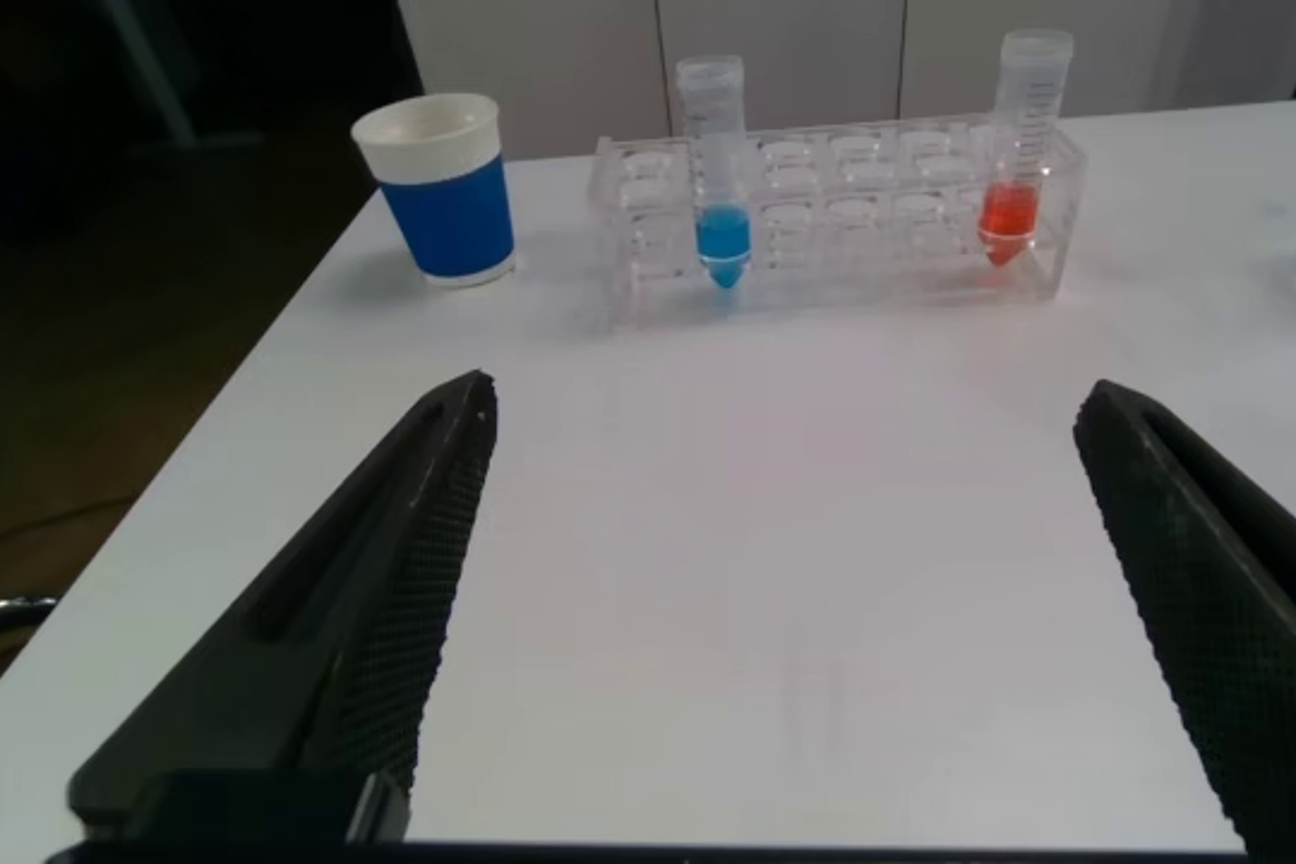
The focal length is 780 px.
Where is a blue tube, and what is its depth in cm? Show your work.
Location: (721, 181)
Opposite edges: (708, 56), (720, 286)
Size in pixels = √((720 − 708)² + (286 − 56)²) = 230 px
Physical size ≈ 11.0 cm
Distance from the camera = focal length × physical size / size in pixels = 780 × 11.0 / 230 = 37.3 cm
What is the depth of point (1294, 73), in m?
1.16
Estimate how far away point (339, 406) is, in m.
0.38
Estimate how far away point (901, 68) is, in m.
1.29
